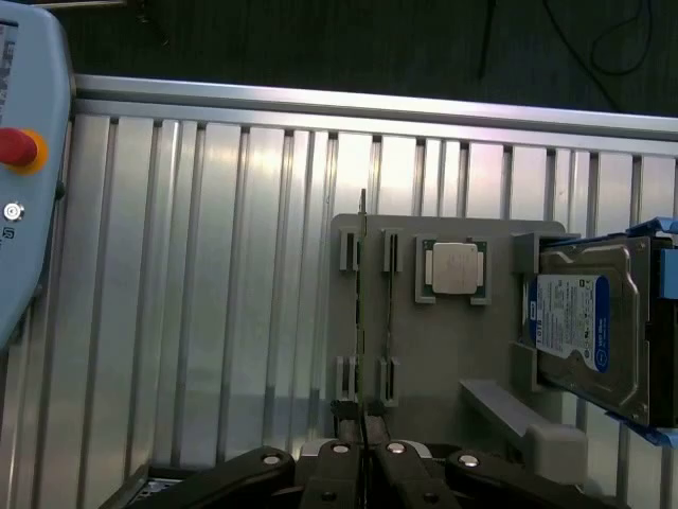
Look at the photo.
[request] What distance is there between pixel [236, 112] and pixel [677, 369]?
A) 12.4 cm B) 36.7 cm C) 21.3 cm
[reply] B
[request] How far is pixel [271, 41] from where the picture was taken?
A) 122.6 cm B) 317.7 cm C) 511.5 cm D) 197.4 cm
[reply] A
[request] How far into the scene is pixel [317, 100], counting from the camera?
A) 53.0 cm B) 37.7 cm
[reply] B
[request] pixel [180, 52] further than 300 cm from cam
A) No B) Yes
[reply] A
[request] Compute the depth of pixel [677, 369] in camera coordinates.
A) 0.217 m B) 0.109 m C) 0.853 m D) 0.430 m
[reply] A
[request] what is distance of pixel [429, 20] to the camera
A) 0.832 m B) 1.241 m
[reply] B
